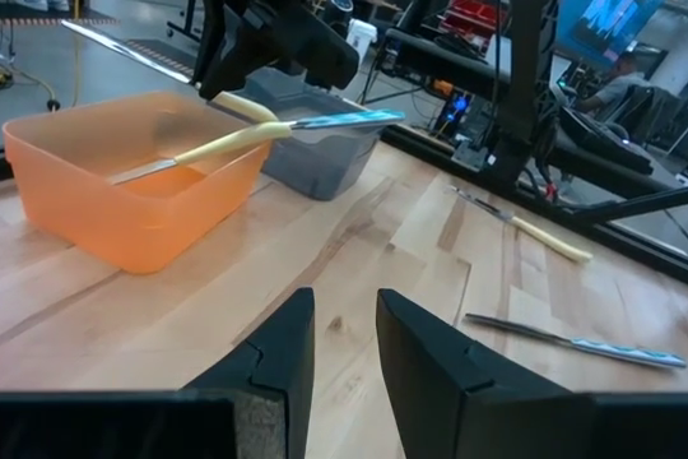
Tell me how much farther the gripper must advance to line up with the orange bin near (136, 221). Tell me briefly.
Still 143 millimetres.
Does the direction the gripper faces take it within 36 millimetres of the grey bin near (319, 163)?
Yes.
How should I move — left/right, up/down — so the gripper aims at the knife near (641, 356)? Tell me briefly.
You'd go 305 millimetres right and 187 millimetres down.
Please estimate how far the grey bin near (319, 163) lies ahead of the gripper tips along its pointing axis. Tell me briefly.
Roughly 346 millimetres.
